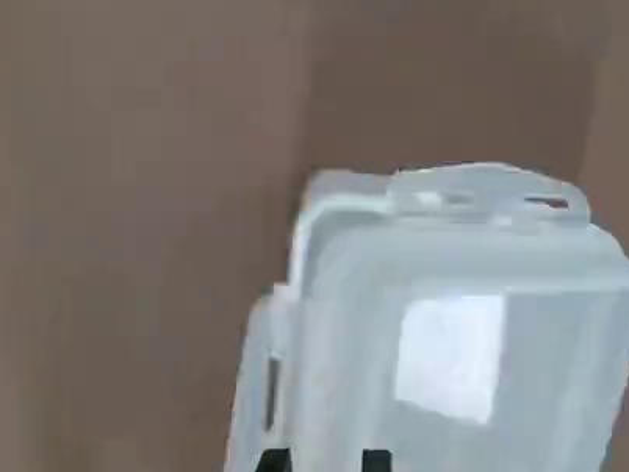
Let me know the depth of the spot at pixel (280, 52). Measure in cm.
33.7 cm
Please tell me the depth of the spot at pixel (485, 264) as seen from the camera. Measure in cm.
22.7 cm
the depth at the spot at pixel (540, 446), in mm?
346 mm
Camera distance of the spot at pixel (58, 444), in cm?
40.0 cm
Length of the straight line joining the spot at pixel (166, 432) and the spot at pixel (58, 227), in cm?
14.9 cm
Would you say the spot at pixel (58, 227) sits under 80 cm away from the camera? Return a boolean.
true
